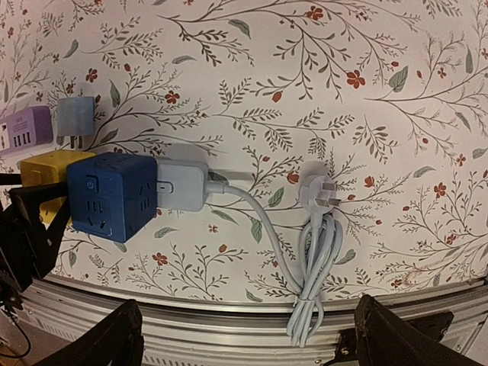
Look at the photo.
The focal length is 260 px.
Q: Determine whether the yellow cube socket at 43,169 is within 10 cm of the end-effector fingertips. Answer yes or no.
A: No.
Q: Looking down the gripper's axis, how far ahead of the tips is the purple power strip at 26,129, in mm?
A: 173 mm.
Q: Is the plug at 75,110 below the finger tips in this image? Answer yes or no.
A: No.
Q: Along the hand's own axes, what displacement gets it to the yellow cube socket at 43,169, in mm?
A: Left: 175 mm, up: 22 mm, forward: 104 mm.
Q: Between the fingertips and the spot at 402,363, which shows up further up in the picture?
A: The fingertips.
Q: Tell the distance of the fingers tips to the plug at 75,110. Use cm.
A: 25.5 cm.
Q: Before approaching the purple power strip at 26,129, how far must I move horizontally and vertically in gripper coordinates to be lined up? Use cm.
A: Left: 26.1 cm, up: 4.8 cm.
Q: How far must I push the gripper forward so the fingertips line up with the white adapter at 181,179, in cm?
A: 14.5 cm.
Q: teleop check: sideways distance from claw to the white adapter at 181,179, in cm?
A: Left: 5.7 cm.
